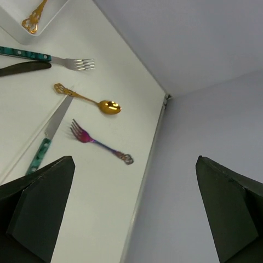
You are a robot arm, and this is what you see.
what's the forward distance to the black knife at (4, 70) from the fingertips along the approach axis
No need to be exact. 21 centimeters
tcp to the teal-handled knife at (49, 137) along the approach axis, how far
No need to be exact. 16 centimeters
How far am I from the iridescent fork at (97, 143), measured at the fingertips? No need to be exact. 32 centimeters
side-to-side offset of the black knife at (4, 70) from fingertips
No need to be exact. left 21 centimeters
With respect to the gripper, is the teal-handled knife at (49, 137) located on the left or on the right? left
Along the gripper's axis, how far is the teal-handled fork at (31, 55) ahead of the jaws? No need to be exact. 26 centimeters
